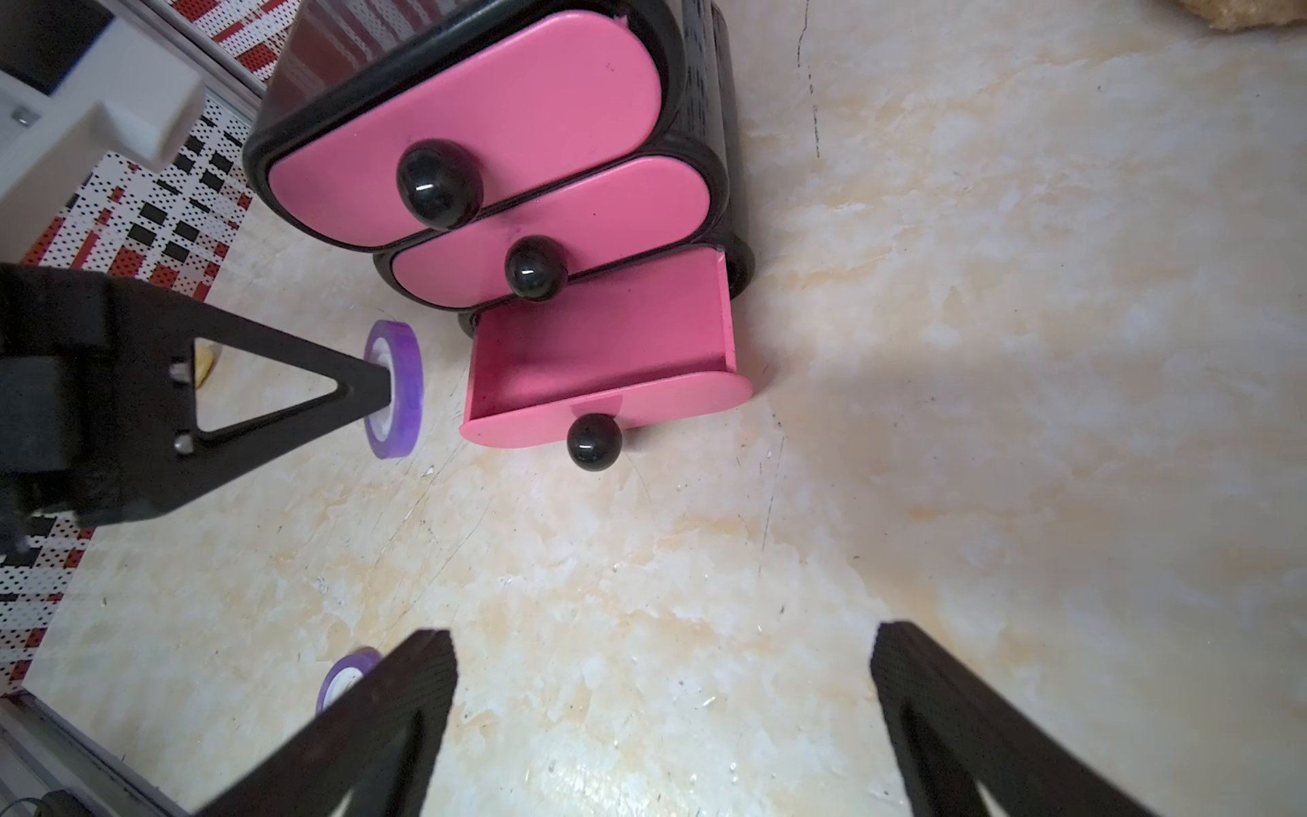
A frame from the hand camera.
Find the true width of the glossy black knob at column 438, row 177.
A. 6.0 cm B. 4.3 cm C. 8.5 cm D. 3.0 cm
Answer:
D
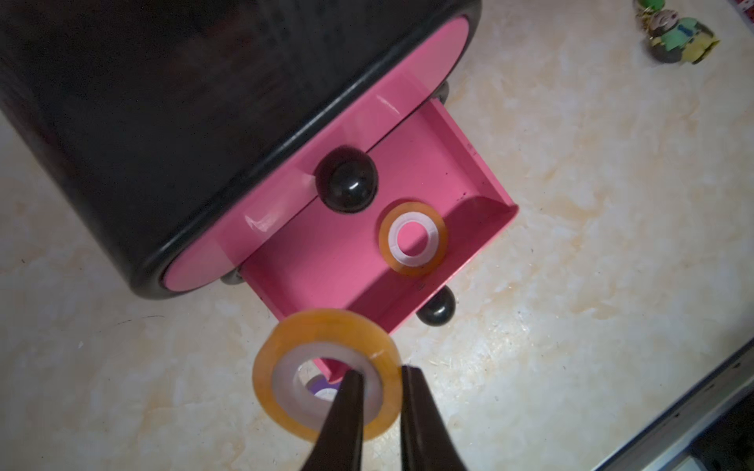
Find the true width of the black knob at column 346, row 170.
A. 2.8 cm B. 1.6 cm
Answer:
A
